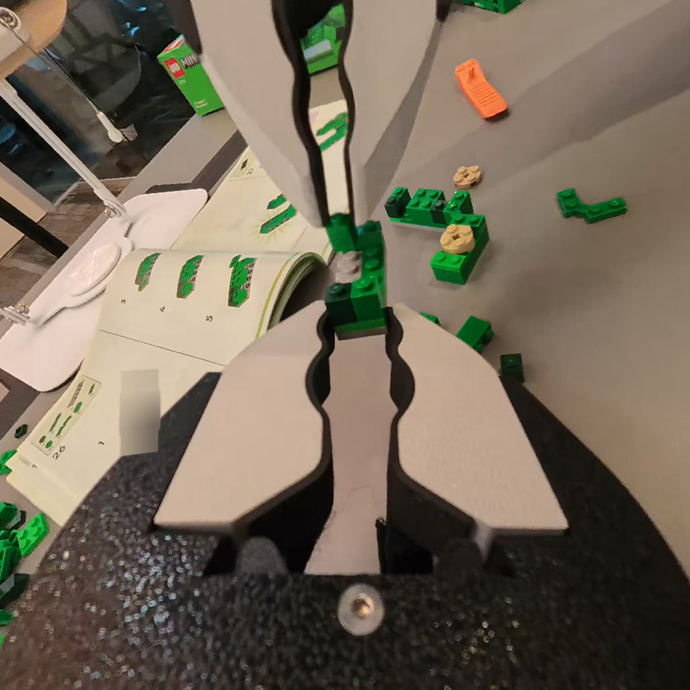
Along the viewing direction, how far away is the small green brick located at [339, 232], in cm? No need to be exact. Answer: 13
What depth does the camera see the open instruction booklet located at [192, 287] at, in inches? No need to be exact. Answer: 10
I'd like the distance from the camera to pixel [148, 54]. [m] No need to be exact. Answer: 2.67
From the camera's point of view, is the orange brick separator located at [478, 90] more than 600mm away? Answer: No
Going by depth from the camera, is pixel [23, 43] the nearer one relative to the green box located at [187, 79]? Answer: Yes
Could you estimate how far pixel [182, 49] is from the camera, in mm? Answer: 457
